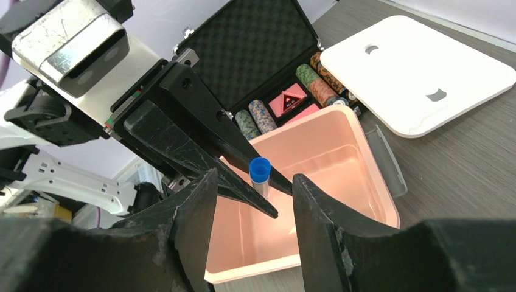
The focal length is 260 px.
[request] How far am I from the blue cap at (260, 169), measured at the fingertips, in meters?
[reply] 0.011 meters
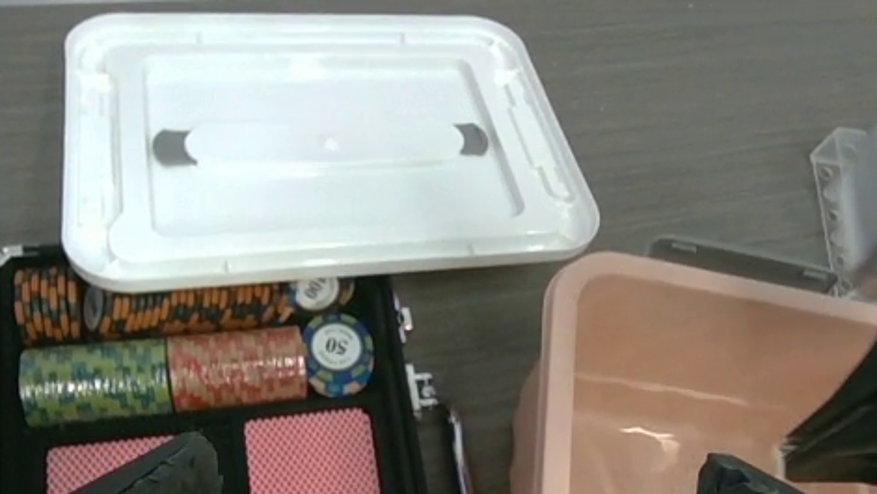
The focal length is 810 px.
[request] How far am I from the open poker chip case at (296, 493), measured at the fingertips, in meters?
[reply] 0.284 meters
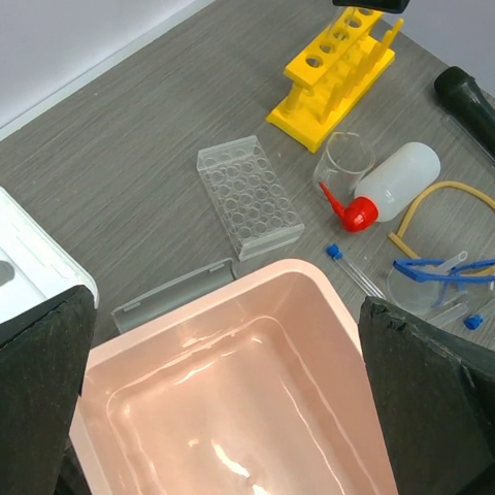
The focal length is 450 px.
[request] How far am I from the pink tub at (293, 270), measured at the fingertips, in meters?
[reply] 0.207 meters
